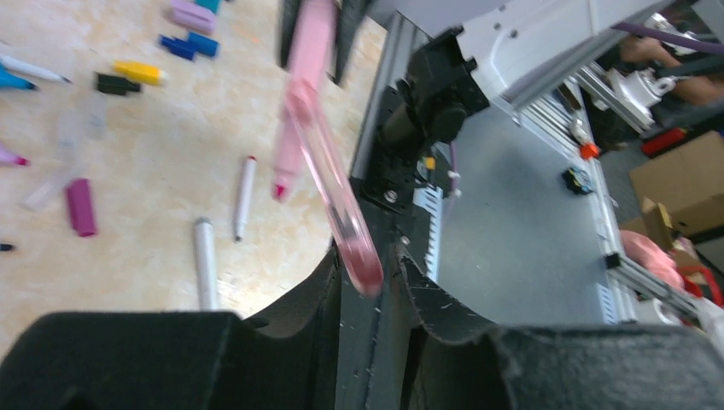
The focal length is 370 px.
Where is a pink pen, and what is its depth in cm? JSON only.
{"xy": [315, 23], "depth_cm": 13.5}
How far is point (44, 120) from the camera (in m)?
0.273
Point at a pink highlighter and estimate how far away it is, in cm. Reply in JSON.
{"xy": [305, 128], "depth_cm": 13.3}
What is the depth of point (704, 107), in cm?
113.3
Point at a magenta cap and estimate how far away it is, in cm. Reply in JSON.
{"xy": [81, 215], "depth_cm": 25.2}
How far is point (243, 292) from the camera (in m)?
0.300
